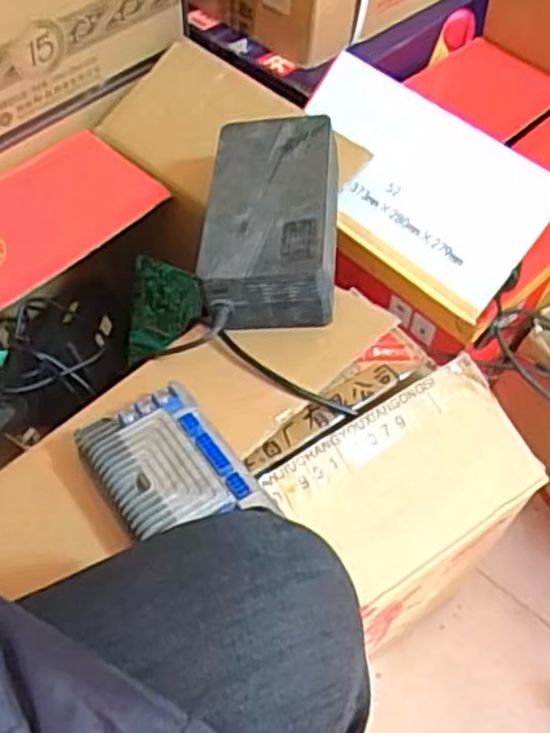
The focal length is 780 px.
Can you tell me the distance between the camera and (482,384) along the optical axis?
61.4 cm

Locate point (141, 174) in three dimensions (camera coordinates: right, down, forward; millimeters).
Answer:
(-134, -193, 777)

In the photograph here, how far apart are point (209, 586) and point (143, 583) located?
28 mm

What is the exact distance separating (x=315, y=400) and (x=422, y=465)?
93 millimetres

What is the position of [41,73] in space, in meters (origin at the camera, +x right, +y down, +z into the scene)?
(-0.228, -0.285, 0.749)

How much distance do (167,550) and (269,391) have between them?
0.281 meters

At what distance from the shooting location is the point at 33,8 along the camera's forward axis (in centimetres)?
70.4

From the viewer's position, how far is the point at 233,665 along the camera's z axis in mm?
293

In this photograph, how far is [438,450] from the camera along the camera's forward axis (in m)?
0.590

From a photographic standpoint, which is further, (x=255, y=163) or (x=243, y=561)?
(x=255, y=163)

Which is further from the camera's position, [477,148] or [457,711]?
[457,711]

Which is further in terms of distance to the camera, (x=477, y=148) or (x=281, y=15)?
(x=281, y=15)

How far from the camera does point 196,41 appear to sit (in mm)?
853

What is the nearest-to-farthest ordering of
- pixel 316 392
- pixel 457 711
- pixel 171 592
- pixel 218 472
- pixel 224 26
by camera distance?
pixel 171 592 < pixel 218 472 < pixel 316 392 < pixel 457 711 < pixel 224 26

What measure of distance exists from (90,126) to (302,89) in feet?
0.748

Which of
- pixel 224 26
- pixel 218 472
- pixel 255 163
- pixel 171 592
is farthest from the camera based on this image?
pixel 224 26

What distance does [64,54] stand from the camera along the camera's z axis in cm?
75.9

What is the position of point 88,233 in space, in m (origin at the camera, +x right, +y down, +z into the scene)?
(-0.180, -0.128, 0.745)

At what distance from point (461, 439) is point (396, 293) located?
0.678 feet

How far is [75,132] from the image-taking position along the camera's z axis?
0.815 meters

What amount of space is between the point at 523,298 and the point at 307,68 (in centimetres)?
33.6

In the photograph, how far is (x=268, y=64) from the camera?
2.728ft

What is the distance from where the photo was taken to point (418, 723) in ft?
2.567
